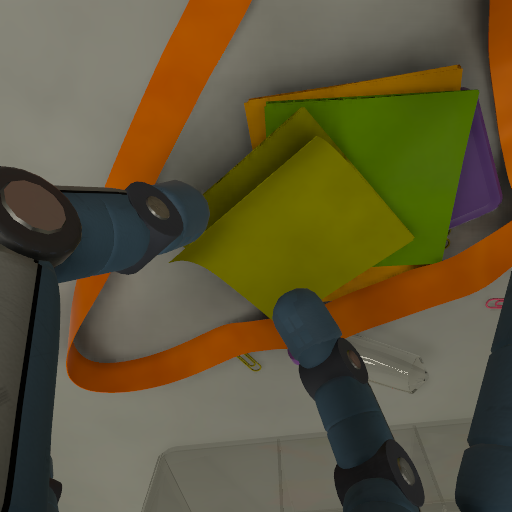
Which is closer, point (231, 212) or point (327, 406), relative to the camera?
point (327, 406)

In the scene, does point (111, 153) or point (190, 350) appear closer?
point (111, 153)

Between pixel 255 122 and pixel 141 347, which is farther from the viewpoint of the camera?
pixel 141 347

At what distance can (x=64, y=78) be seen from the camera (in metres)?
0.168

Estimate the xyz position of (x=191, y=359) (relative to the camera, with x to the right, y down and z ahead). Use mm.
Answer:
(-37, 59, 249)

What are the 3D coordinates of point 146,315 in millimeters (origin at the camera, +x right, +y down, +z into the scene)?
(-60, 33, 240)

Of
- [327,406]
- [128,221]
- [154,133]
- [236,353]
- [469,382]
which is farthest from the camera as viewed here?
[469,382]

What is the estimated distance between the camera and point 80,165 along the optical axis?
189 mm

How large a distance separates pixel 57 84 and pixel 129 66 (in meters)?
0.030

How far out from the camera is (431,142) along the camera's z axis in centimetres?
16.6

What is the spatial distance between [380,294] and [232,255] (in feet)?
0.238

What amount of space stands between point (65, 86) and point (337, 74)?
0.106 m

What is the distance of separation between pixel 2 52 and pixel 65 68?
0.074 feet

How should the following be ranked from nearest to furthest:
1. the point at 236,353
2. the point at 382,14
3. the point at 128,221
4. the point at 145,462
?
the point at 128,221, the point at 382,14, the point at 236,353, the point at 145,462

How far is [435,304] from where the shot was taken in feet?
0.641

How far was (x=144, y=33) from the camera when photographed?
160mm

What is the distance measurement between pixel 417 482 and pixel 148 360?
17.4cm

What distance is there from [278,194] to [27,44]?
10.8 cm

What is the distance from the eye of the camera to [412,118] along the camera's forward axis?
16.1cm

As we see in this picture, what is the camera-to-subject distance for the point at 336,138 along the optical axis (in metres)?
0.165

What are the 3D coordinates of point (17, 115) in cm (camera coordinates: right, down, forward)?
(-9.6, -5.7, 17.6)

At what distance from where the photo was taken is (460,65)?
6.59 inches

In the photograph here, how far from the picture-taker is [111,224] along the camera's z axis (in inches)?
3.34
